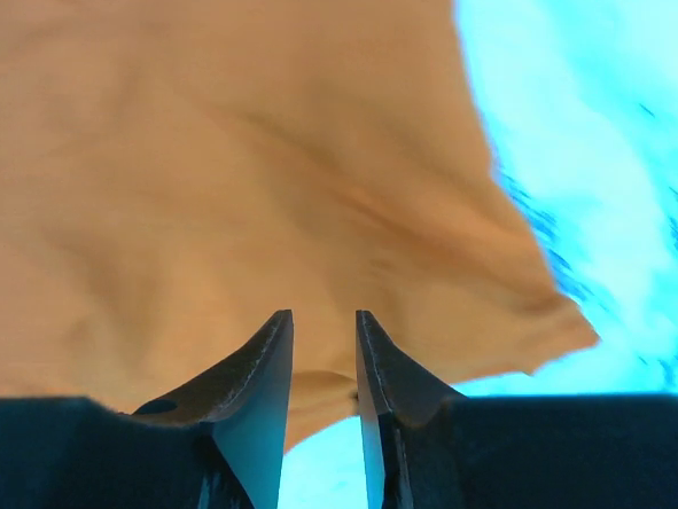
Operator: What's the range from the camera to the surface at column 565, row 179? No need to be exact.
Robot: around 18 centimetres
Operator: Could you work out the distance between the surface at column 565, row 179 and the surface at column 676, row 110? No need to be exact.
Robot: around 5 centimetres
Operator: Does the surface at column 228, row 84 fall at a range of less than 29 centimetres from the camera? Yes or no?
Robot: yes
